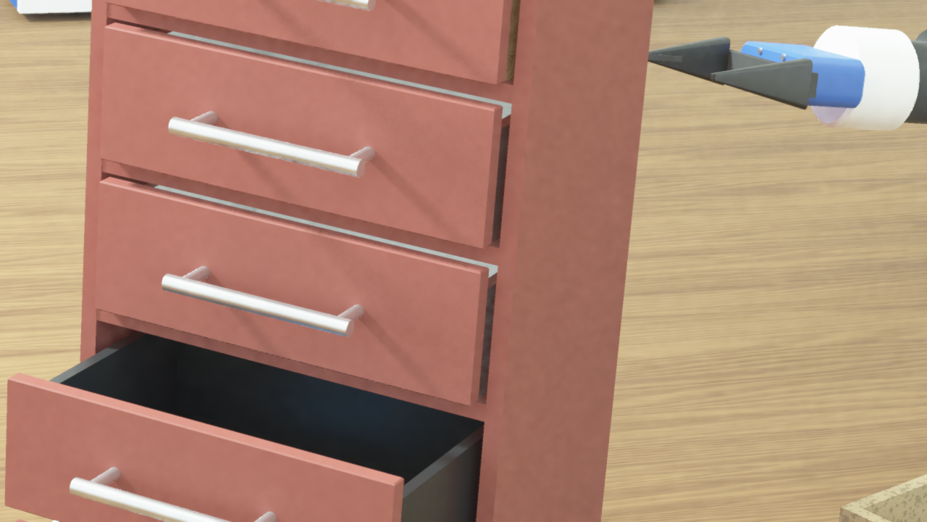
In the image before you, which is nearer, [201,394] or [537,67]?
[537,67]

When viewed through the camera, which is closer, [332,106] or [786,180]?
[332,106]

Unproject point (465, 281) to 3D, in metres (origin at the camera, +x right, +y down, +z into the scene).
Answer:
(0.001, 0.013, 1.735)

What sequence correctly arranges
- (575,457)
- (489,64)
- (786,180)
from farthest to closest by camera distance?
(786,180)
(575,457)
(489,64)

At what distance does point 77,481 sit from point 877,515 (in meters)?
0.585

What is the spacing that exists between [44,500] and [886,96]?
650mm

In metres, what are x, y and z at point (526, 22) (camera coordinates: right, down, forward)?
(0.037, -0.140, 1.681)

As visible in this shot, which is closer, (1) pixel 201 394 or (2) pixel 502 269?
(2) pixel 502 269

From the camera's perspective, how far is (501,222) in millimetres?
1746

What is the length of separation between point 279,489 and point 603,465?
31.5 centimetres

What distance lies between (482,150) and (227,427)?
351 millimetres

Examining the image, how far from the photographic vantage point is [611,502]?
7.108 ft

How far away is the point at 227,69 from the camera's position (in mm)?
1768

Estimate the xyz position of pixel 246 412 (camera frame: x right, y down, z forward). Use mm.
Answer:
(-147, 103, 1948)

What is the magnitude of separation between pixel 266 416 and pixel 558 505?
0.210 metres

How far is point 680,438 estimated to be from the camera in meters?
2.291

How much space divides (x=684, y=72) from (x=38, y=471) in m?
0.555

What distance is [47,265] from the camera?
254.5 cm

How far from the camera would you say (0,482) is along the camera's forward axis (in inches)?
83.34

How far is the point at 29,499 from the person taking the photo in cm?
180.4

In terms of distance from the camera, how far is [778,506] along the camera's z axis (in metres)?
2.182

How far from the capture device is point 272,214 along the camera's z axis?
2013 millimetres

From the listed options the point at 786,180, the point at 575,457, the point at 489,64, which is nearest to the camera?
the point at 489,64
